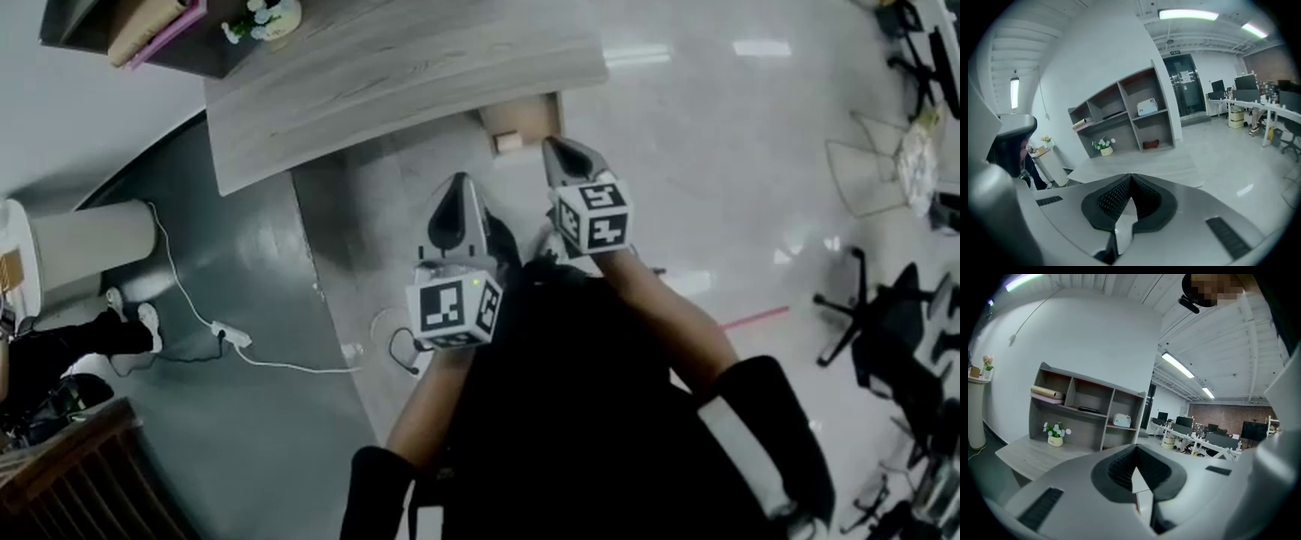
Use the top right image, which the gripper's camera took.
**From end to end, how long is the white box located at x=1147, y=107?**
around 13.6 cm

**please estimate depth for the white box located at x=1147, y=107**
around 49.2 cm

